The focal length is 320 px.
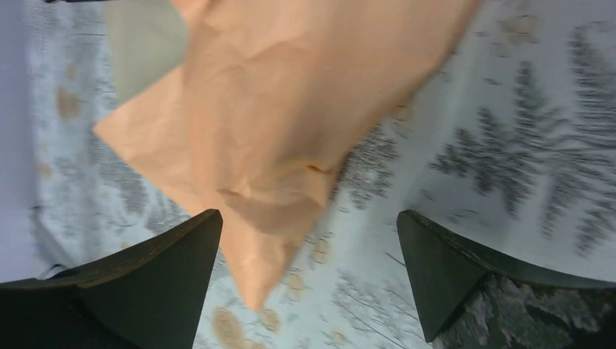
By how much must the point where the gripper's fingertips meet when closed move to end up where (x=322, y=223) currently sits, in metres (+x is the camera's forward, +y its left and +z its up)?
(0.033, -0.008, -0.008)

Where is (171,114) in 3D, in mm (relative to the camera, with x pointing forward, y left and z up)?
(236, 106, 48)

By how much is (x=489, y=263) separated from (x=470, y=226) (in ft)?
0.193

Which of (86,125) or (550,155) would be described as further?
(86,125)

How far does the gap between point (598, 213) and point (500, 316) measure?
0.252 feet

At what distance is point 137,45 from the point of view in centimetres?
27.1

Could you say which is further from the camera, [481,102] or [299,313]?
[299,313]

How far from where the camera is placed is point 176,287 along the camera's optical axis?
3.94 inches

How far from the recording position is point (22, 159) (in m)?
0.517

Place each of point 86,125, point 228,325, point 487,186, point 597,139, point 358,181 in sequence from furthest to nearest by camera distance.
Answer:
point 86,125 > point 228,325 > point 358,181 > point 487,186 > point 597,139

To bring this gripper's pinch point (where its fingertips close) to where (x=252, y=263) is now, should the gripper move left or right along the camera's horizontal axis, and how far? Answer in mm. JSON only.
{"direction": "left", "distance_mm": 34}

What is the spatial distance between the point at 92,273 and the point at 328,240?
0.415ft

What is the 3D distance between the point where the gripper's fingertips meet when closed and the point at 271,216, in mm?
30

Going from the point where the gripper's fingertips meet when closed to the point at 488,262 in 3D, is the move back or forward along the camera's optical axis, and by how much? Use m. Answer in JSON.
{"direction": "back", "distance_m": 0.067}

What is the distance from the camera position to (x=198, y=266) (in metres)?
0.120

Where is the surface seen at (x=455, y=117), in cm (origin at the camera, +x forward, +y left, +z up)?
(13.3, -6.2, 2.6)

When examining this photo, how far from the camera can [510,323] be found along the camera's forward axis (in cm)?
6.6

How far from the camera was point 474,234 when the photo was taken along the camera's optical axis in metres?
0.136

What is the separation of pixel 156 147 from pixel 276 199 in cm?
12.9

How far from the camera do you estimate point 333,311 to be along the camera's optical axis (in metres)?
0.189

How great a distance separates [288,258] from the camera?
7.40 inches

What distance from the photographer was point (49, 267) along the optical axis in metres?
0.546

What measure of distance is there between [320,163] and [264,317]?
0.429ft

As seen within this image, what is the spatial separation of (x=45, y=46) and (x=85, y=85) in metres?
0.124

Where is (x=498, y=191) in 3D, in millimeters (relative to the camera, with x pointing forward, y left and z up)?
(129, -77, -6)

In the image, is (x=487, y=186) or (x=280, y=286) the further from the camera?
(x=280, y=286)

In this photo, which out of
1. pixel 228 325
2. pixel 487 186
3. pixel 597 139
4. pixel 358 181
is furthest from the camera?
pixel 228 325
